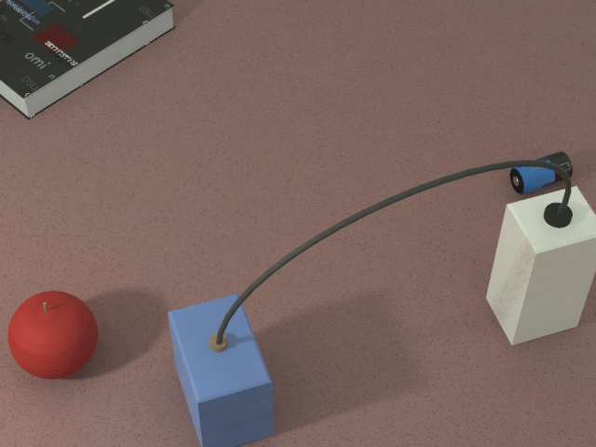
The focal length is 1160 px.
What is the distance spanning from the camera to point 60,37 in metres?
1.13

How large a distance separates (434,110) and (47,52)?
1.231 ft

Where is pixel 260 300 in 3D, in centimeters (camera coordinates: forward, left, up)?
(96.5, 3.1, -6.4)

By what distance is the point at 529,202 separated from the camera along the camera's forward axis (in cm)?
87.2

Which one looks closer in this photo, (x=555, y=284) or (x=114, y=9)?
(x=555, y=284)

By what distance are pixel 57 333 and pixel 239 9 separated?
46.4cm

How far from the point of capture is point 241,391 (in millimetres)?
820

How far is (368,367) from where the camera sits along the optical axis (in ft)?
3.03

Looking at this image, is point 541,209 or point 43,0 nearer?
point 541,209

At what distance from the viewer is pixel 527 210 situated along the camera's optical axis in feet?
2.84

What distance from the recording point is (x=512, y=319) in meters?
0.92

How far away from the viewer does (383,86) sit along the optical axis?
3.706 ft

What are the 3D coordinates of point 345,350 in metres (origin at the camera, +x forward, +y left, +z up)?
(0.934, -0.039, -0.102)

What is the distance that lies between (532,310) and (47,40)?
54.0 cm

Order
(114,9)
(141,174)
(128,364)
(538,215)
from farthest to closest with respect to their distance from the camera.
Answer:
(114,9), (141,174), (128,364), (538,215)

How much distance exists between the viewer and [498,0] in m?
1.21

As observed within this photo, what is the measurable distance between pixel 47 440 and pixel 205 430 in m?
0.13
